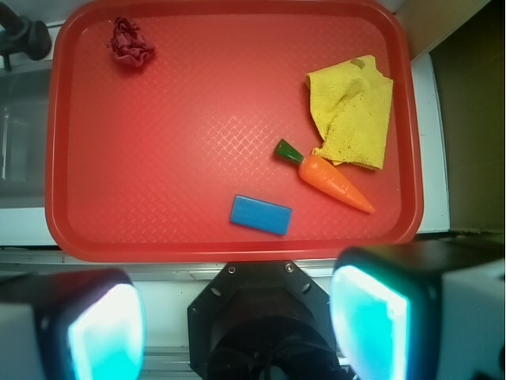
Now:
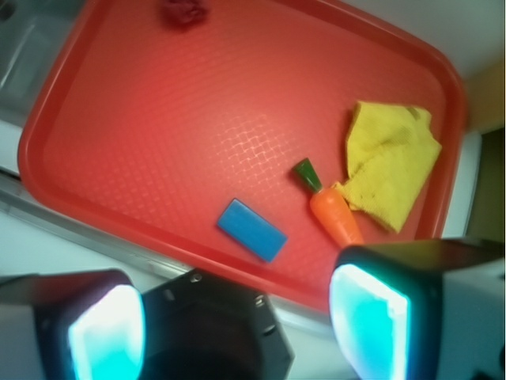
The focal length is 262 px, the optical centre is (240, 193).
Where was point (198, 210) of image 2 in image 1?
[211, 215]
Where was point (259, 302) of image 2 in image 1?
[289, 269]
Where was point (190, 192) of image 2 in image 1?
[199, 204]
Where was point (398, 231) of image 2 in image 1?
[381, 168]
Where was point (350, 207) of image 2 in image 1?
[334, 164]
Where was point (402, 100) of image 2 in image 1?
[344, 54]
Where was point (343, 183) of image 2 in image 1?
[320, 146]
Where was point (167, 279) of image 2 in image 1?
[209, 280]
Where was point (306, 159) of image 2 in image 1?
[281, 140]
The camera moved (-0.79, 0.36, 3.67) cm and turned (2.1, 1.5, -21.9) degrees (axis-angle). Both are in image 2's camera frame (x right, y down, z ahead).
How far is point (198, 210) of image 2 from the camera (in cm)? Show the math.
Match in image 1: (211, 215)
Lens distortion: small
Corrected for the turn = (211, 215) rotated by (-2.1, -1.5, 21.9) degrees = (196, 211)
Shift in x = 196 - 198 = -2 px, too small to triangulate
Estimated depth ≈ 24.0 cm
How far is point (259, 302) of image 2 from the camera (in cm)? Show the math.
Match in image 1: (289, 269)
Lens distortion: small
Corrected for the turn = (289, 269) rotated by (-2.1, -1.5, 21.9) degrees = (249, 291)
Shift in y = 291 - 302 = -11 px
Pixels from centre = 291 - 193 = 98 px
Depth = (focal length * move down - pixels from centre * move ahead) / shift = (262 * 0.36 - 98 * 3.67) / (-11) = (94.32 - 359.66) / (-11) = -265.34 / (-11) = 24.1 cm
